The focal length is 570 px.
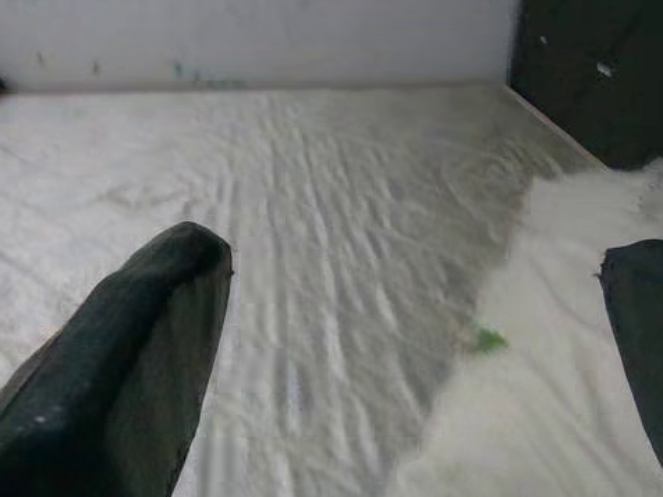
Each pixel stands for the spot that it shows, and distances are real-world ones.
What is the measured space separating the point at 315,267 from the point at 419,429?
11.31 inches

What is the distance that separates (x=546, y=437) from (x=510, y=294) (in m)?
0.165

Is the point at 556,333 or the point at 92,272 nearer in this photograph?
the point at 556,333

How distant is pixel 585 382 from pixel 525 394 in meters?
0.046

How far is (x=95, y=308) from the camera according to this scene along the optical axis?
71 mm

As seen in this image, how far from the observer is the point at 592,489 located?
37.9 centimetres

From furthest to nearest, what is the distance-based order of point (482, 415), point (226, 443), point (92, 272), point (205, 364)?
point (92, 272) > point (226, 443) > point (482, 415) > point (205, 364)

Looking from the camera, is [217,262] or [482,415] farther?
[482,415]

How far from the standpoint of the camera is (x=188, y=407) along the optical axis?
0.087m

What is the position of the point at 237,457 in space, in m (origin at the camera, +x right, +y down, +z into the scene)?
(-0.085, 0.190, 0.531)

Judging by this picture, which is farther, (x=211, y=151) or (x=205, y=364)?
(x=211, y=151)

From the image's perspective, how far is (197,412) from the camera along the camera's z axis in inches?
3.60

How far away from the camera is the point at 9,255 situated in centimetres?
80.7

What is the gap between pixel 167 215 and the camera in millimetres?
890

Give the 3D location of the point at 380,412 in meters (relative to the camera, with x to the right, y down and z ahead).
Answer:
(0.050, 0.164, 0.570)

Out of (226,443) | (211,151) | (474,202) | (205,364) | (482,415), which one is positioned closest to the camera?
(205,364)

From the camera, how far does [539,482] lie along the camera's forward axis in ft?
1.301

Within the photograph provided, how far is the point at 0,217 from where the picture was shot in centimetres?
88.7

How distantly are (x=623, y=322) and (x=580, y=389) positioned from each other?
0.365 metres

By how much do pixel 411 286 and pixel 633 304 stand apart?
0.655 metres

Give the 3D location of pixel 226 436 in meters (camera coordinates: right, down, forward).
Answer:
(-0.098, 0.178, 0.552)

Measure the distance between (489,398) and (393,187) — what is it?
56.3cm

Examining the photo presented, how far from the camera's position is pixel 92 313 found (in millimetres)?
70
